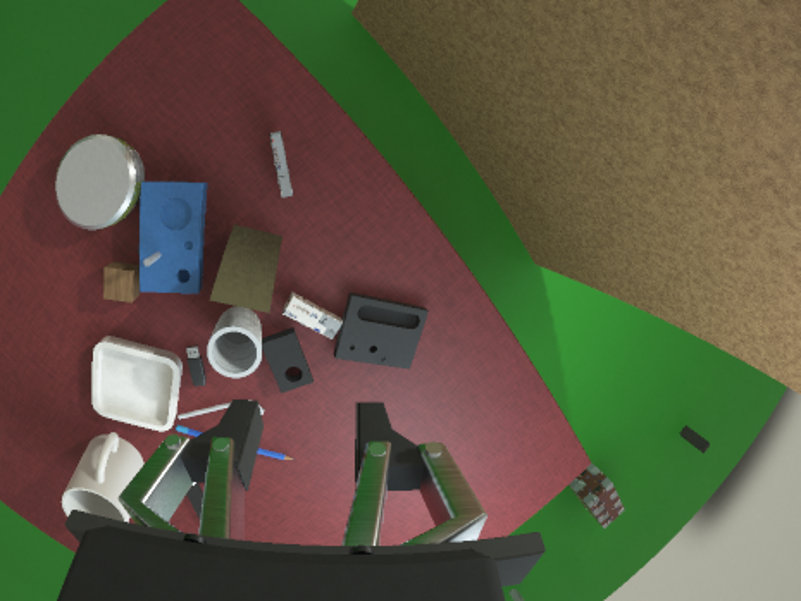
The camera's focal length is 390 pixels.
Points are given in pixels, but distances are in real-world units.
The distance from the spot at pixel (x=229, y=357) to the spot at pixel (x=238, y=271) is 9 cm.
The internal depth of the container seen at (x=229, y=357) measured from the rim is 6 cm.
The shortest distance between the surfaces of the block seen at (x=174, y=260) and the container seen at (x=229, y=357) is 3 cm.
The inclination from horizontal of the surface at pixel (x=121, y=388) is 0 degrees.
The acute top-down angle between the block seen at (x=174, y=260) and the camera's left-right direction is 81 degrees.
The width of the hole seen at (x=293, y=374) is 2 cm.
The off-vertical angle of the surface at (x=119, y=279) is 89 degrees.
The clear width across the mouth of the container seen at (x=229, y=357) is 4 cm.
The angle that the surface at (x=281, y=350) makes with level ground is 0 degrees.
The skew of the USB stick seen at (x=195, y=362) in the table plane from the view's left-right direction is 90 degrees.
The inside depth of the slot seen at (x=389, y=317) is 1 cm.
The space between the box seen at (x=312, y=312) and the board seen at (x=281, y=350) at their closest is 1 cm.
